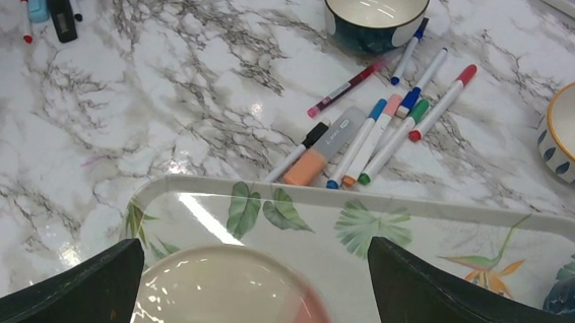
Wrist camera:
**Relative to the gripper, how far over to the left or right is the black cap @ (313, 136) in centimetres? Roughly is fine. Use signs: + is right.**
+5

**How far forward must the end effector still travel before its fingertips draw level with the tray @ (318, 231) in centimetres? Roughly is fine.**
14

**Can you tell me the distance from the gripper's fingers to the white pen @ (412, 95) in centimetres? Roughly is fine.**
35

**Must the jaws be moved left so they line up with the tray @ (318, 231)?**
No

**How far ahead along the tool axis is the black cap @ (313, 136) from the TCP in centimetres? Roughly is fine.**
23

